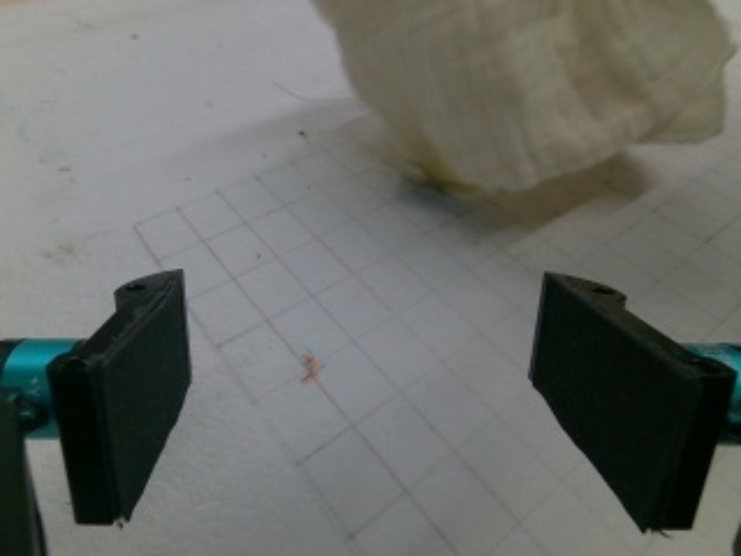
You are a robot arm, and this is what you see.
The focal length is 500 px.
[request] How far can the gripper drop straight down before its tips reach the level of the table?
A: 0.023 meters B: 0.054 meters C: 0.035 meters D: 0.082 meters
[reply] B
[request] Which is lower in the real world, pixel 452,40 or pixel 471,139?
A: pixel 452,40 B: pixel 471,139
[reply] B
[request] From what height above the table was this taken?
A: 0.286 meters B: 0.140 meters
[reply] B
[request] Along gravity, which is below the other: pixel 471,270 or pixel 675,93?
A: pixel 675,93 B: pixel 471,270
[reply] B
